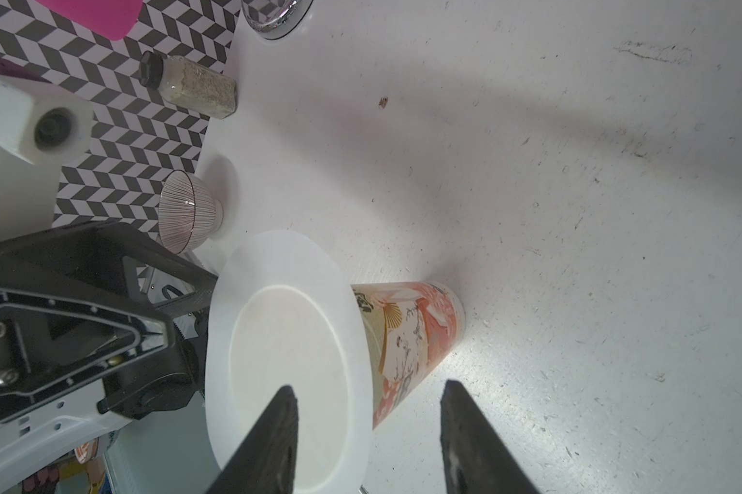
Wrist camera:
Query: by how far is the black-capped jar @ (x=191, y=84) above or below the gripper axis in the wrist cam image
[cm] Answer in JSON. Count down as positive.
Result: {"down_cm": -4.5}
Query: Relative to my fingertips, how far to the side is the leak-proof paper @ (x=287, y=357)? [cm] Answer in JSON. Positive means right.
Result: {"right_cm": -2.6}
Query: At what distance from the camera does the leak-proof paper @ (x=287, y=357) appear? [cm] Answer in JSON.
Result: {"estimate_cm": 14.1}
